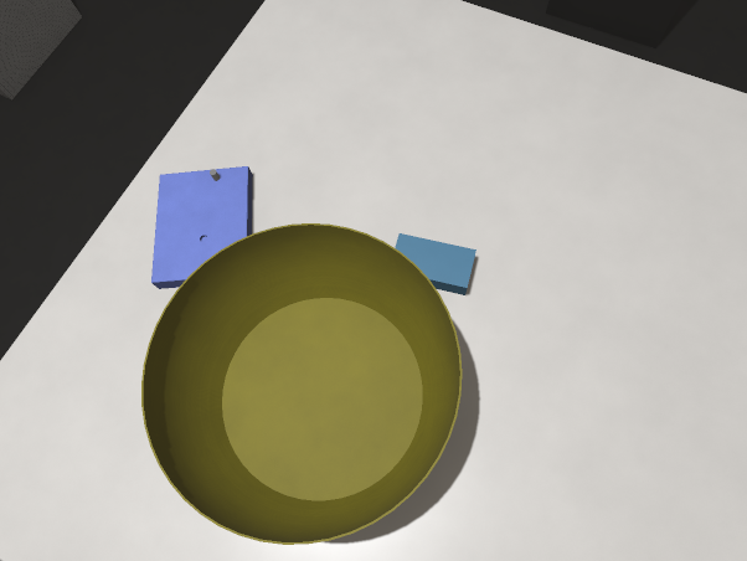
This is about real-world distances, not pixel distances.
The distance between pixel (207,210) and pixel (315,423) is 20.5 cm.
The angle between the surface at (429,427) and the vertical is 21 deg.
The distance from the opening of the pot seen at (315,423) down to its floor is 8.7 cm.
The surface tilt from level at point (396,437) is 0 deg.
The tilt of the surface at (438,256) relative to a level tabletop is 0 deg.
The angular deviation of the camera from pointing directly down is 22 deg.
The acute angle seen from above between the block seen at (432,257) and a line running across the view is 16 deg.
